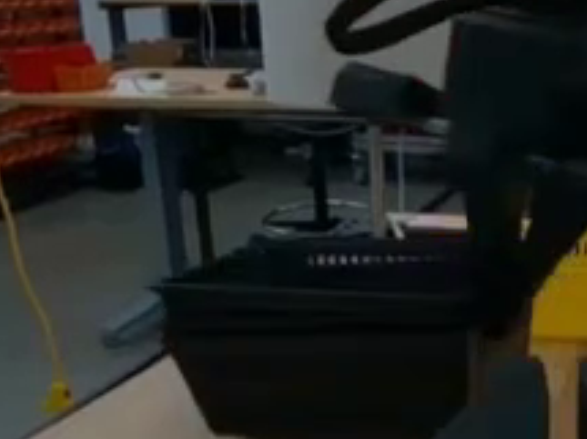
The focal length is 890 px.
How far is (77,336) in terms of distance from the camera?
8.958ft

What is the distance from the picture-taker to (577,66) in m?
0.299

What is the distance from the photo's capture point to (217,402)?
47.9 cm

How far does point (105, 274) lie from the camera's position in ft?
10.818

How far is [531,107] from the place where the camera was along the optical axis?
0.313 metres

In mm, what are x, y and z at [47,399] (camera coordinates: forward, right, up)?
(2371, -593, -451)

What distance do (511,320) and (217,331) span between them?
160 millimetres

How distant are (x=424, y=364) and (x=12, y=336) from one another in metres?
2.556

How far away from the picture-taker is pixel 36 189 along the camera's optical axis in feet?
14.033

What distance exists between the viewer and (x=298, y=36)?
65.8 cm

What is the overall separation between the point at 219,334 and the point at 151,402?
0.079 m

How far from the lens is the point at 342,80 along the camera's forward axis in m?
0.396

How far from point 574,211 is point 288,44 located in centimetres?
36.0

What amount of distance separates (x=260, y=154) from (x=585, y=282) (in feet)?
11.941

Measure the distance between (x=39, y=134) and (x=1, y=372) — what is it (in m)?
1.877

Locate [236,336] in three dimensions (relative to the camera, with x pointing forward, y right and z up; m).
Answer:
(0.467, -0.027, -0.060)

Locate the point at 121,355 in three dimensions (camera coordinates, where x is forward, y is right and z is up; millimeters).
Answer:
(2565, -452, -375)

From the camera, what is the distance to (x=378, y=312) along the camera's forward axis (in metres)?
0.441
